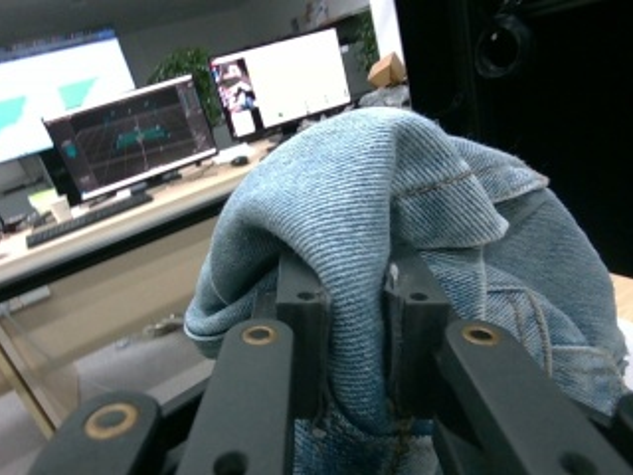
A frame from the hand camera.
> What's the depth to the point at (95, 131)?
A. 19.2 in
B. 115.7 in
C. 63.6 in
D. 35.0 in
C.
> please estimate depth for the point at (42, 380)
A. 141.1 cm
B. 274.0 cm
A.
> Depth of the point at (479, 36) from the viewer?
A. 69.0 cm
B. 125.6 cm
B.
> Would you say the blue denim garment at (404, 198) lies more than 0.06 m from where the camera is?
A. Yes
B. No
A.
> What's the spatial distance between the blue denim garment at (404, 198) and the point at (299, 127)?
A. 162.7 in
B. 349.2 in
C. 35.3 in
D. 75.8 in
D.
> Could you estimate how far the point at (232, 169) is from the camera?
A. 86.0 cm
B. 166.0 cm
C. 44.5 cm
B.
